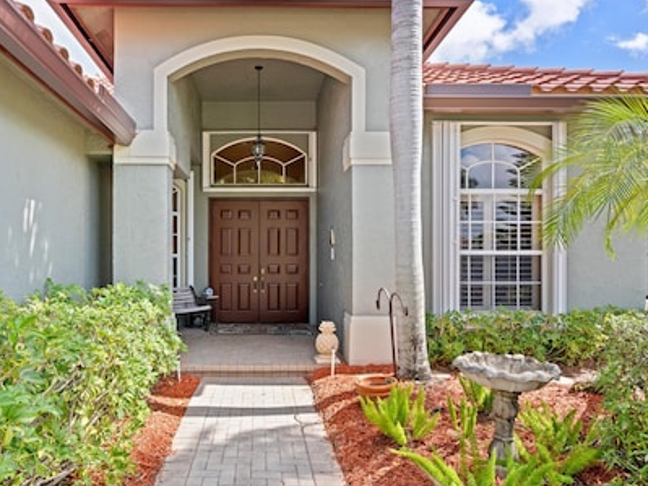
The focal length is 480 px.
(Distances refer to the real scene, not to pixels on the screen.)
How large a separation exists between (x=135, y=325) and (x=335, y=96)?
18.4 feet

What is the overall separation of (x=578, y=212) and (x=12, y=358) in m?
6.06

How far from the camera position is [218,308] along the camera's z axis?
405 inches

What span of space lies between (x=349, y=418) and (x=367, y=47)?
16.0 feet

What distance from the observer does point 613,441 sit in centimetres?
365

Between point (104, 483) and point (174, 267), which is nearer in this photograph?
point (104, 483)

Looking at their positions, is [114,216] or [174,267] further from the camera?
[174,267]

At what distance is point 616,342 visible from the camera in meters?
3.93

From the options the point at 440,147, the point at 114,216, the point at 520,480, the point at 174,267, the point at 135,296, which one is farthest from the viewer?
the point at 174,267

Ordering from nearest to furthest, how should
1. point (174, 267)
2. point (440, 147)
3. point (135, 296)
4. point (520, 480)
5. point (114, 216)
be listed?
point (520, 480) → point (135, 296) → point (114, 216) → point (440, 147) → point (174, 267)

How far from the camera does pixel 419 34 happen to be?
18.5 feet

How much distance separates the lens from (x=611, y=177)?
5730 millimetres

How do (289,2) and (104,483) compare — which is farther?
(289,2)

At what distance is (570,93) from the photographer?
25.2 ft

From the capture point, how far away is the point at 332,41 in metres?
6.79

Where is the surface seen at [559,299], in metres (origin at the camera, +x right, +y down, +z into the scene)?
(3.53, 0.88, 7.95)

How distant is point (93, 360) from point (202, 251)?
7.55 meters

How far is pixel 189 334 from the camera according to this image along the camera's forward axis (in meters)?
8.78

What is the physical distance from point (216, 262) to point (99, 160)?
4110mm

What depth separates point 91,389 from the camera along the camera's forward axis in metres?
2.66

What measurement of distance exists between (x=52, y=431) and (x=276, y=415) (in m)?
3.13

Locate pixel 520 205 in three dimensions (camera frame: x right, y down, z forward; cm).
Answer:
(302, -58, 813)

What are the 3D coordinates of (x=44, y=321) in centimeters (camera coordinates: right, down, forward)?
(-170, 47, 270)
